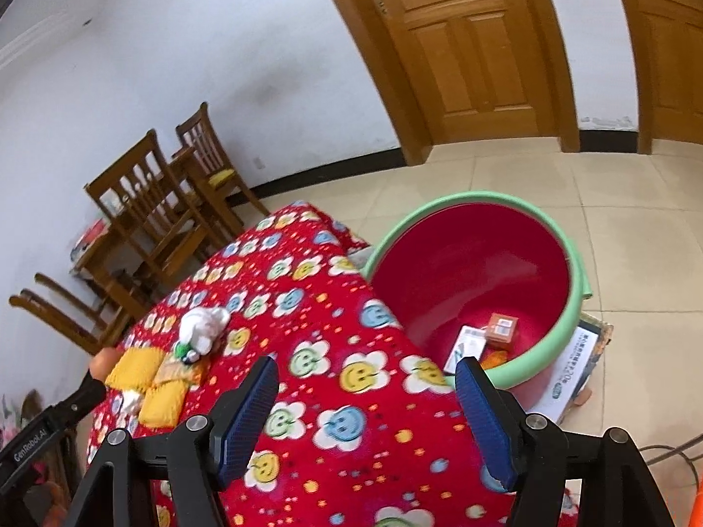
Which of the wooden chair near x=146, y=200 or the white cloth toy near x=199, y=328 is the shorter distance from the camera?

white cloth toy

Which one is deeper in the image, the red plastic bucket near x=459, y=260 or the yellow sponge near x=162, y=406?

red plastic bucket

